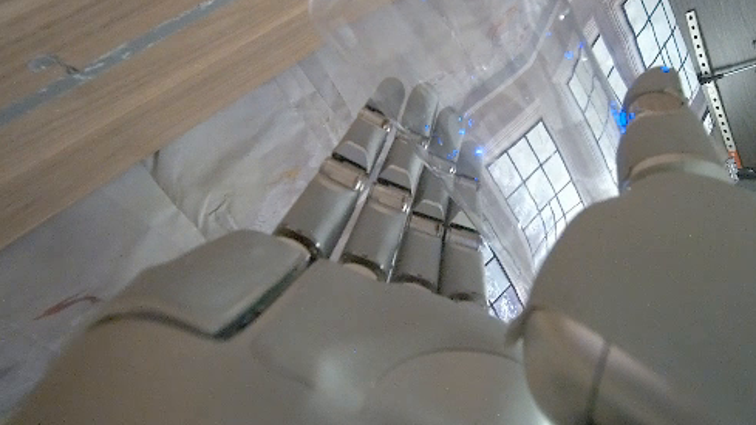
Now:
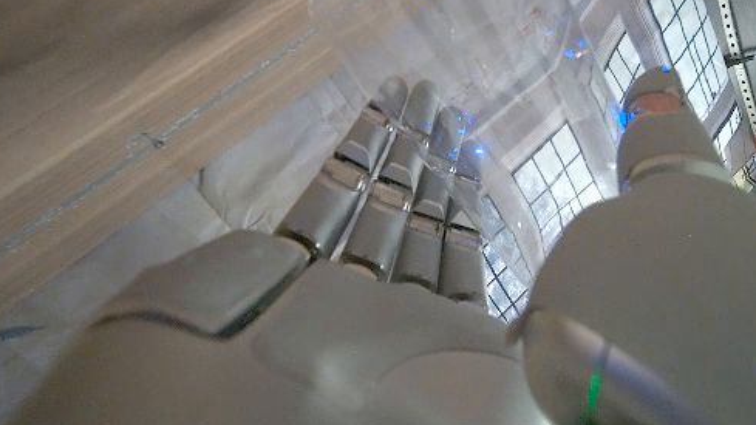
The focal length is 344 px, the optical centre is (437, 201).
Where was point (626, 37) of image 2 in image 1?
[600, 41]
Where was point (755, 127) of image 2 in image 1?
[728, 143]
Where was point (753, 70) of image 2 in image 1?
[723, 88]
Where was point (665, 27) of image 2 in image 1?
[638, 31]
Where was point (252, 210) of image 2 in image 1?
[211, 198]
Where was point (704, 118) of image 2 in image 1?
hidden
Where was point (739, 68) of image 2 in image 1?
[711, 86]
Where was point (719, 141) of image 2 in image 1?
hidden
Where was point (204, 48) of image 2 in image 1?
out of view
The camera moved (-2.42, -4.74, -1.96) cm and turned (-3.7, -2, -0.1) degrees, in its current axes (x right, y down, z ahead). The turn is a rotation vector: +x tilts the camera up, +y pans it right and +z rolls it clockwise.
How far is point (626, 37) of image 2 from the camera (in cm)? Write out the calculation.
In image 1: (600, 41)
Lens distortion: small, but non-square pixels can throw off triangulation
Estimated depth ≈ 73.6 cm
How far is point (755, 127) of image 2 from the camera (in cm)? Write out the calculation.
In image 1: (728, 143)
Lens distortion: small
Corrected for the turn = (728, 143) rotated by (3.7, 2, 0.1) degrees = (753, 118)
Disparity in y = 118 - 127 = -9 px, too small to triangulate
Estimated depth ≈ 179.4 cm
